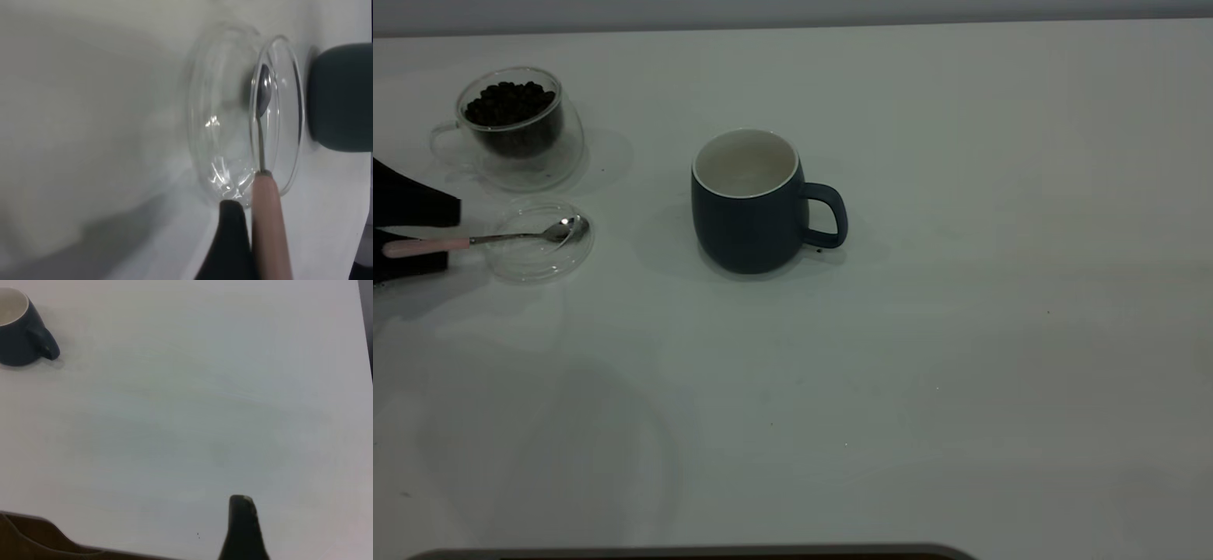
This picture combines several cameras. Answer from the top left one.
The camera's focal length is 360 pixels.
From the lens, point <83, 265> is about ten centimetres away.
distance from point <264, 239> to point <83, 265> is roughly five centimetres
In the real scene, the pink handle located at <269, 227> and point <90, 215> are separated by five centimetres, point to point.
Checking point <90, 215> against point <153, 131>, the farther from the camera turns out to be point <153, 131>.
